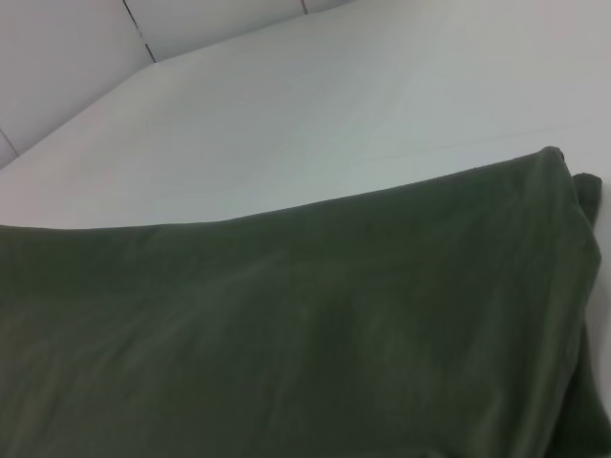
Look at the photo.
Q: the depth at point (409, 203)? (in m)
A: Approx. 0.362 m.
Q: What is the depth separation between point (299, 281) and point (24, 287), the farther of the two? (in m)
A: Approx. 0.150 m.
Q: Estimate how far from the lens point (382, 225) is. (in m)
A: Approx. 0.354 m.
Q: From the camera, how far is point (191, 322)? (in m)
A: Approx. 0.346 m.
